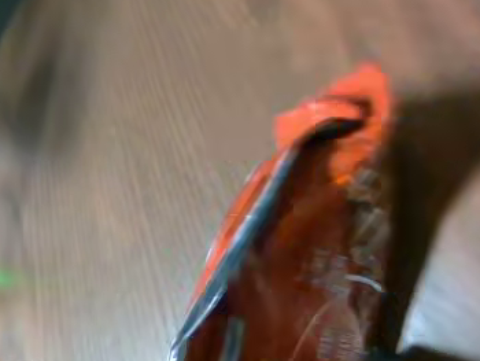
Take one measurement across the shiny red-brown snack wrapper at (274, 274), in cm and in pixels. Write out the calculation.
Actual span ≈ 3.4 cm
Opposite edges: (208, 261), (381, 296)
Apparent span = √((381 - 208)² + (296 - 261)²) = 177 px
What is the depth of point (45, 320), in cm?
21.0
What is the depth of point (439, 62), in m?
0.09
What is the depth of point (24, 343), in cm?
22.5
